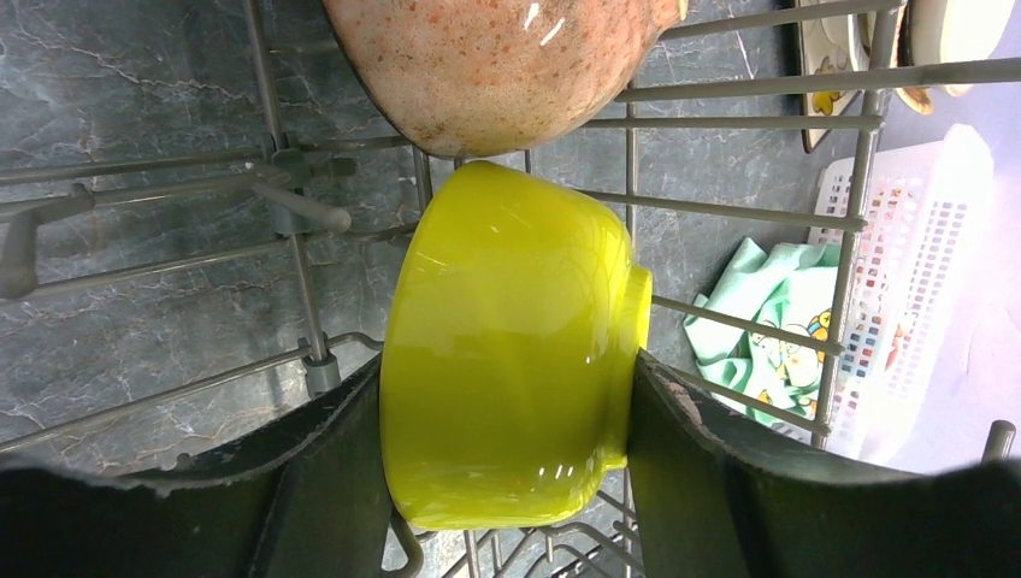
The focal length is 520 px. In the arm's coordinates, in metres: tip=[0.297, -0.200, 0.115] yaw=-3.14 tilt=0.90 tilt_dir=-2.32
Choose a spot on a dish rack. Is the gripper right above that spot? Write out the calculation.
Dish rack: at (282, 167)
Going straight down, the gripper lands at: (355, 284)
Offset right in the picture ≈ -0.038 m
Offset up in the picture ≈ 0.052 m
Picture right, in the arm's axes = (cos(yaw), sin(yaw)) = (cos(-3.14), sin(-3.14)) = (-1.000, -0.002)
Picture up, in the arm's axes = (-sin(yaw), cos(yaw)) = (0.002, -1.000)
Move = offset right * picture right + offset up * picture up = -0.038 * (-1.000, -0.002) + 0.052 * (0.002, -1.000) = (0.038, -0.052) m
Goal = tip + move = (0.297, -0.200) + (0.038, -0.052) = (0.335, -0.252) m
Distance to move = sqrt(0.038^2 + (-0.052)^2) = 0.064 m
Lined up (within 0.02 m)? 0.064 >= 0.02, so no
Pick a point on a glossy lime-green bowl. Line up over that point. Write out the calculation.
Glossy lime-green bowl: at (519, 330)
Going straight down, the gripper lands at: (355, 284)
Offset right in the picture ≈ -0.018 m, ignoring height (the point only appears right of the landing spot because of the viewpoint)
Offset up in the picture ≈ 0.018 m, ignoring height (the point only appears below the landing spot because of the viewpoint)
Picture right, in the arm's axes = (cos(yaw), sin(yaw)) = (cos(-3.14), sin(-3.14)) = (-1.000, -0.002)
Picture up, in the arm's axes = (-sin(yaw), cos(yaw)) = (0.002, -1.000)
Move = offset right * picture right + offset up * picture up = -0.018 * (-1.000, -0.002) + 0.018 * (0.002, -1.000) = (0.018, -0.018) m
Goal = tip + move = (0.297, -0.200) + (0.018, -0.018) = (0.315, -0.218) m
Distance to move = sqrt(0.018^2 + (-0.018)^2) = 0.025 m
Lined up already (within 0.02 m)? 0.025 >= 0.02, so no
